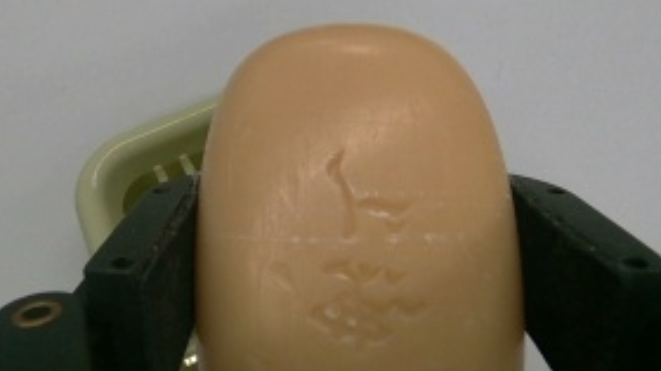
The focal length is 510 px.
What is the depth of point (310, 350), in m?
0.072
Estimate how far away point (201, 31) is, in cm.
20.9
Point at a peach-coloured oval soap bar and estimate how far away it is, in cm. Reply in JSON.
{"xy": [362, 310], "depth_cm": 7.2}
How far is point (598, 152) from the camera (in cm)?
18.5
